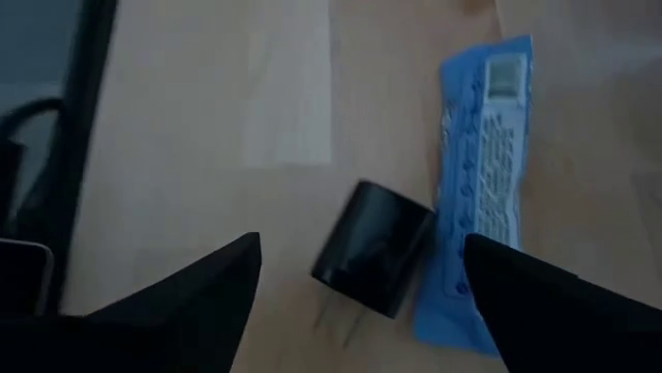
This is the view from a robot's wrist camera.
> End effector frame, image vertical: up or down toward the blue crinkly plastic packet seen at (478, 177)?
Shift up, then it points at the blue crinkly plastic packet seen at (478, 177).
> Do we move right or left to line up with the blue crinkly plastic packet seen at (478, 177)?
From what I can see, right.
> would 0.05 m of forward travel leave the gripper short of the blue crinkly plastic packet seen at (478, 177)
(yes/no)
No
